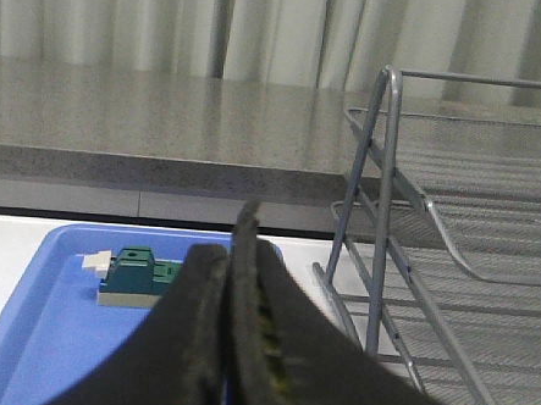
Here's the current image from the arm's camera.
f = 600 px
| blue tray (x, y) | (45, 354) |
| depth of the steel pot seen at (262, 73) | Not in this picture |
